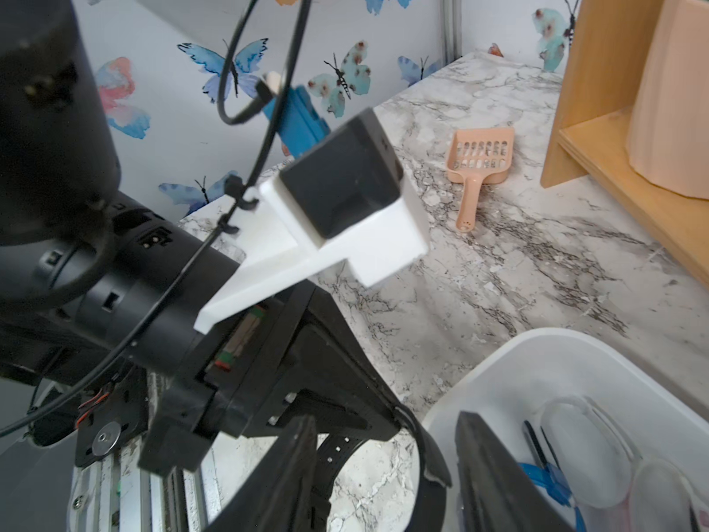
Query: I need to know if pixel (x=146, y=318) is closer than 20 centimeters to the camera. (Y/N)
Result: Y
Query: Which has the larger depth value, pixel (x=641, y=375) or pixel (x=150, y=300)?
Result: pixel (x=641, y=375)
Query: Straight-line distance, pixel (x=108, y=277) to pixel (x=641, y=375), in cm? Digits only.
Result: 28.5
